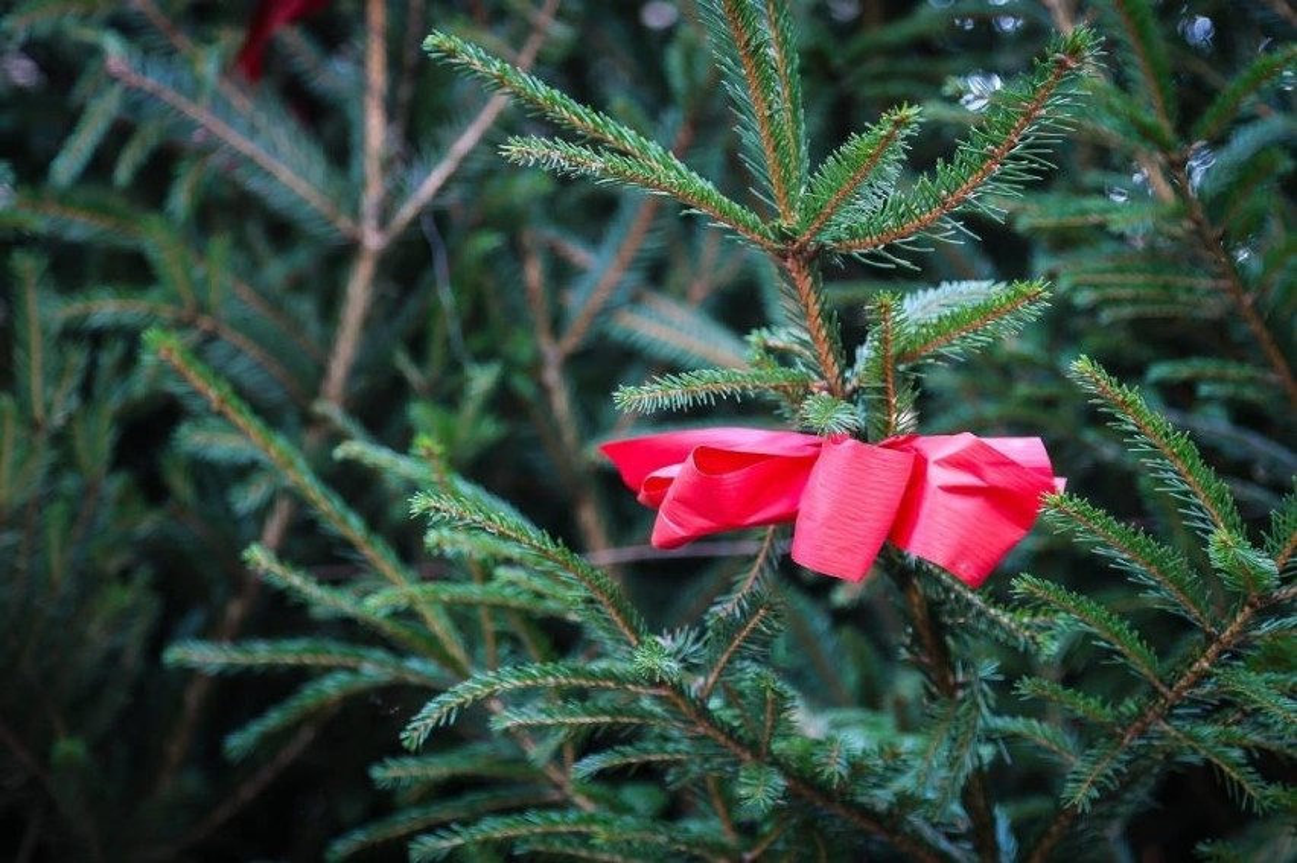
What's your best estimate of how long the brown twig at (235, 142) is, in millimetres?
167 millimeters
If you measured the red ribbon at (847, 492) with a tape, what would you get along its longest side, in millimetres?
149 millimeters
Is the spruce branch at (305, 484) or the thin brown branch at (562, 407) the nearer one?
the spruce branch
